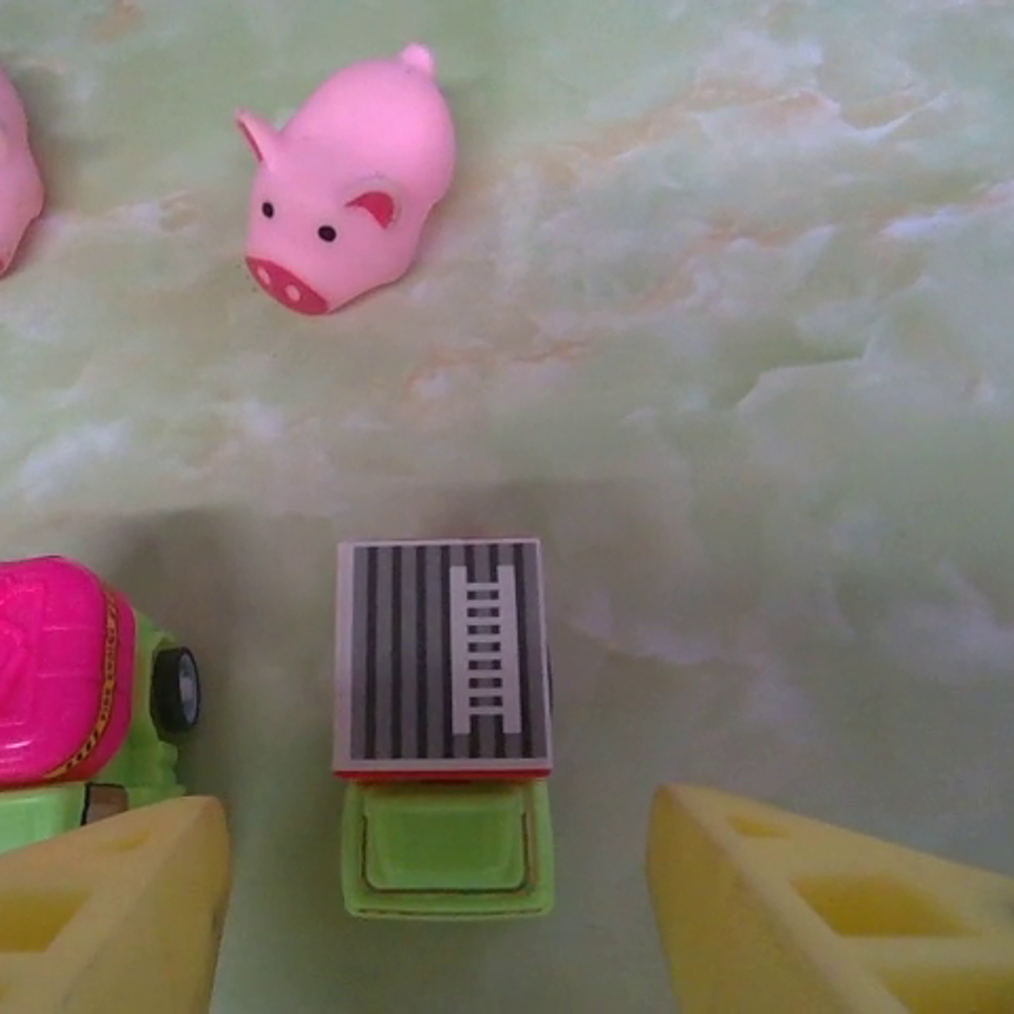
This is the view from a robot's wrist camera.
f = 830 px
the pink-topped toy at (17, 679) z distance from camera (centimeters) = 10
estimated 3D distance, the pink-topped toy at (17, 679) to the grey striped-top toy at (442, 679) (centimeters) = 5
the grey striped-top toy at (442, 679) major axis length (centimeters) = 5
